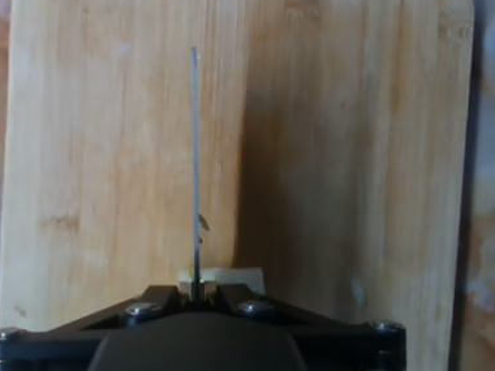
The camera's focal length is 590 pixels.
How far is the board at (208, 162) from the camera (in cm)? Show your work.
Real span: about 23.5 cm
Edges: (5, 150), (460, 179)
Apparent span = sqrt((460 - 5)^2 + (179 - 150)^2) = 456 px
Depth = focal length * real span / apparent span = 590 * 23.5 / 456 = 30.4 cm
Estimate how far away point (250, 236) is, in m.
0.304
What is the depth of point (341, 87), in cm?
30.3
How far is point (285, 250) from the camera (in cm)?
30.6
